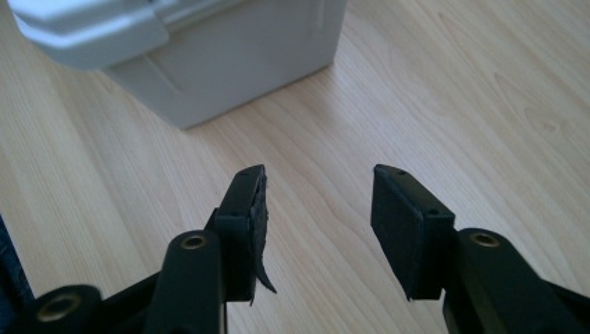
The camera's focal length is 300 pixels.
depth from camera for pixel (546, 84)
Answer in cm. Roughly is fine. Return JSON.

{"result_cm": 26}

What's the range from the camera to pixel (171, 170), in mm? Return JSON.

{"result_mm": 251}

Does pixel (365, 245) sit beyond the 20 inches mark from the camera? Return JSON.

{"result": false}

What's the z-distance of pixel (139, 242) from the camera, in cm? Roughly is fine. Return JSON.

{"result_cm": 24}

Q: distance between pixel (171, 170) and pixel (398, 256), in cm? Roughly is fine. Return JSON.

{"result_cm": 21}

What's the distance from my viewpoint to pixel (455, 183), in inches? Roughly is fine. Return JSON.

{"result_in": 9}

